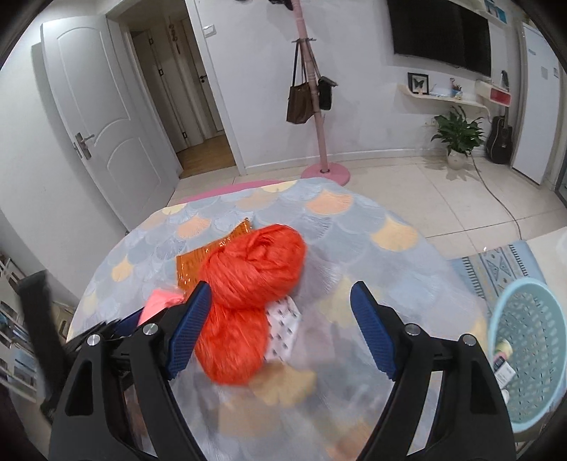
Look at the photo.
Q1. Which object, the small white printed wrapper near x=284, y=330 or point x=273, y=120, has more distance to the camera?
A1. I think point x=273, y=120.

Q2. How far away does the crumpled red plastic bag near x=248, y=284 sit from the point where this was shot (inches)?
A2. Estimated at 6.6 inches.

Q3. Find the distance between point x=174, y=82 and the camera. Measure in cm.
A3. Around 219.9 centimetres.

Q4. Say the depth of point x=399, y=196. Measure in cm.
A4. Looks like 131.2 centimetres.

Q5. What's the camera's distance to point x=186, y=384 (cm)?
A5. Point x=186, y=384 sits about 15.9 centimetres away.

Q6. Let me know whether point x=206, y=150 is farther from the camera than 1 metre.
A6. yep

